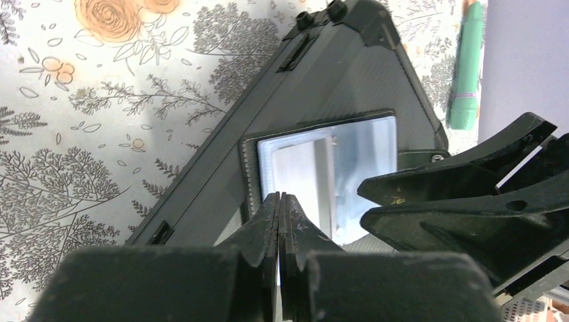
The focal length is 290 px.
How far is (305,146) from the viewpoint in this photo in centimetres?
18.4

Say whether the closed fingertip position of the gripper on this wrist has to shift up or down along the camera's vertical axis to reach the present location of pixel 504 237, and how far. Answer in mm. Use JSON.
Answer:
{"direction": "down", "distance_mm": 22}

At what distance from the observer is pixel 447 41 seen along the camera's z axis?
20.47 inches

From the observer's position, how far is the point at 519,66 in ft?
2.019

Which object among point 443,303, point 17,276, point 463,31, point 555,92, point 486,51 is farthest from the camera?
point 486,51

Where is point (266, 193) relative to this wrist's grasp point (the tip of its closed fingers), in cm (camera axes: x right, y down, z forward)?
(-0.9, -0.1, 2.0)

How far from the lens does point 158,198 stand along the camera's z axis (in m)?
0.240

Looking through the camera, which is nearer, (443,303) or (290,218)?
(443,303)

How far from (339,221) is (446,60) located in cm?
46.7

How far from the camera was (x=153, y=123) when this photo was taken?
22.9 centimetres

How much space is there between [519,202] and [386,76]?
141mm

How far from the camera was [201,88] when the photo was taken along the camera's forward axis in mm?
248

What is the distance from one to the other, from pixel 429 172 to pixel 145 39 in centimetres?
22.7

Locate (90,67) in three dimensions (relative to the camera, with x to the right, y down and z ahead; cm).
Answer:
(-13.5, -6.7, 19.7)

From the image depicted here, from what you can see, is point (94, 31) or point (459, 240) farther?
point (94, 31)

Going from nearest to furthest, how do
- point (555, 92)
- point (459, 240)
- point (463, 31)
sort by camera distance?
point (459, 240) → point (463, 31) → point (555, 92)

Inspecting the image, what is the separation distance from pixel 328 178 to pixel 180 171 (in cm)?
12.9

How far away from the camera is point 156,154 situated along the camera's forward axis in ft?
0.767

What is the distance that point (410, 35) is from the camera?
0.440m

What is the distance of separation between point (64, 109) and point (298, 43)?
0.184 metres

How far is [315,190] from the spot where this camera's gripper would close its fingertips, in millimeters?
51

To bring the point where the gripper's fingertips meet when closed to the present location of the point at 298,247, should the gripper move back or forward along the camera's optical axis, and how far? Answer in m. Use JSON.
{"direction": "back", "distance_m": 0.071}

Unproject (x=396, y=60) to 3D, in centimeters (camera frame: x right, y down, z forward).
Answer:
(9.7, -9.0, 25.0)

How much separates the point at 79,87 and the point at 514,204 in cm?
27.2

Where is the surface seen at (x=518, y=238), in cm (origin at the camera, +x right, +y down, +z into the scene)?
(12.7, 4.1, 15.5)

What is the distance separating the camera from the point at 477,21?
539 millimetres
